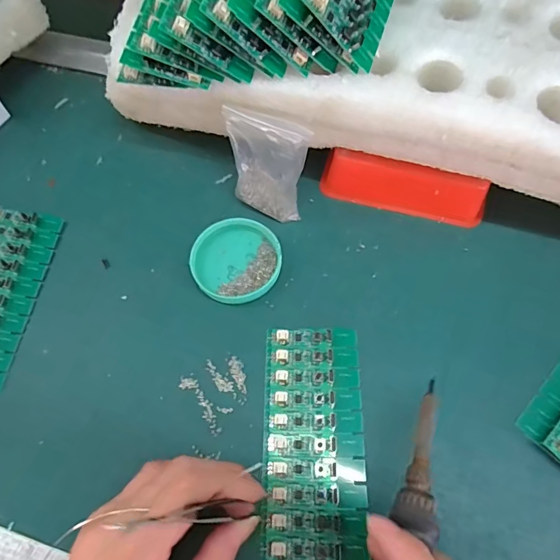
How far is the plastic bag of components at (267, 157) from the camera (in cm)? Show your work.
Edges: (269, 115), (269, 217)
Physical span ≈ 7.6 cm
Span in pixels = 217 - 115 = 102 px
Focal length ≈ 420 px
Distance = focal length × physical span / span in pixels = 420 × 7.6 / 102 = 31.3 cm
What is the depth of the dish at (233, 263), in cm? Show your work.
Edges: (188, 261), (282, 261)
Physical span ≈ 7.1 cm
Span in pixels = 282 - 188 = 94 px
Distance = focal length × physical span / span in pixels = 420 × 7.1 / 94 = 31.7 cm
